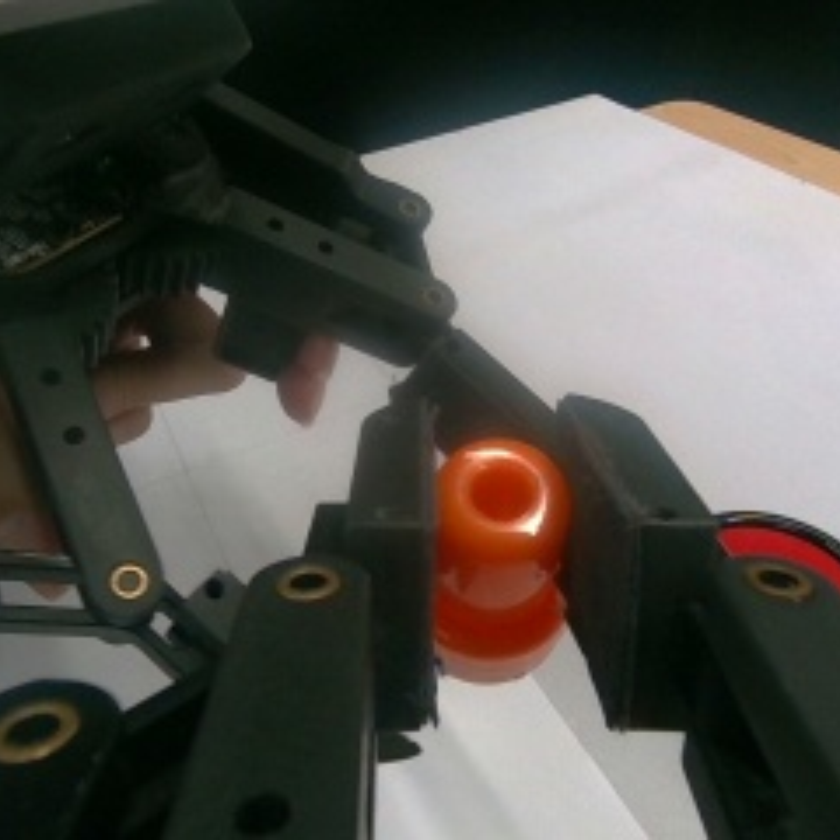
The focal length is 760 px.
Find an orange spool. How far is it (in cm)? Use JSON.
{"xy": [498, 481], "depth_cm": 9.5}
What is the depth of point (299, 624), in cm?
6.2
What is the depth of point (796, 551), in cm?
23.1
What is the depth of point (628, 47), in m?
0.99
